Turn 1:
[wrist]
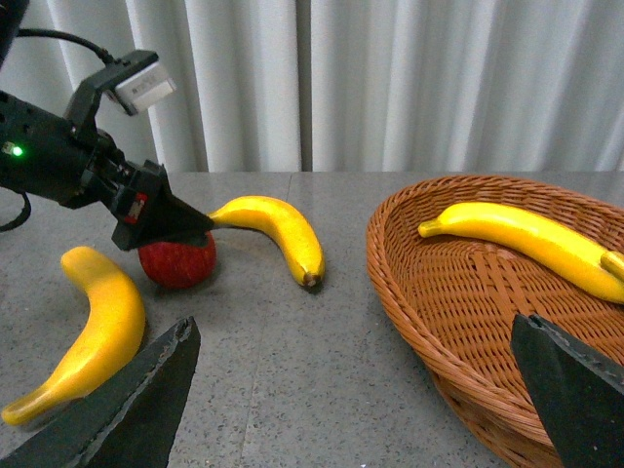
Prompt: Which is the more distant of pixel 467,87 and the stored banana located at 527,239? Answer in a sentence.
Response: Measured from the camera, the farther of pixel 467,87 and the stored banana located at 527,239 is pixel 467,87.

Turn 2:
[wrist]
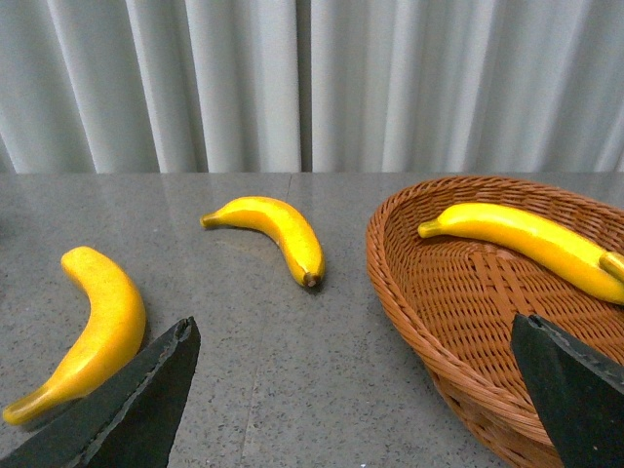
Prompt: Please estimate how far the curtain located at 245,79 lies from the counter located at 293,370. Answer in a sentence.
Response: The actual distance between the curtain located at 245,79 and the counter located at 293,370 is close to 0.479 m.

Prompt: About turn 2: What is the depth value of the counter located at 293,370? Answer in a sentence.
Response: The counter located at 293,370 is at a depth of 0.282 m.

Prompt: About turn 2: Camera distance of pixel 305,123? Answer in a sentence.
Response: The range from the camera to pixel 305,123 is 0.630 m.

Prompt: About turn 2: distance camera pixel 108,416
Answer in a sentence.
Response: The distance from the camera to pixel 108,416 is 0.062 m.

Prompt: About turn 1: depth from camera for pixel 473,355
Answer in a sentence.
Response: The depth of pixel 473,355 is 0.279 m.

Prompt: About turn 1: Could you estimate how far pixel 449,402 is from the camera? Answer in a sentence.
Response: From the lens, pixel 449,402 is about 0.237 m away.

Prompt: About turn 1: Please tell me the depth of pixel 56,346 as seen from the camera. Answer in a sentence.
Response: Pixel 56,346 appears at a camera distance of 0.304 m.

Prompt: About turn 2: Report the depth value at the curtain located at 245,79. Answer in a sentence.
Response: The estimated depth of the curtain located at 245,79 from the camera is 0.602 m.

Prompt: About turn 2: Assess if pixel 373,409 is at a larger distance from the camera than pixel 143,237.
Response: No

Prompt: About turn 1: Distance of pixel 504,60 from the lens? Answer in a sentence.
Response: From the lens, pixel 504,60 is about 0.585 m away.

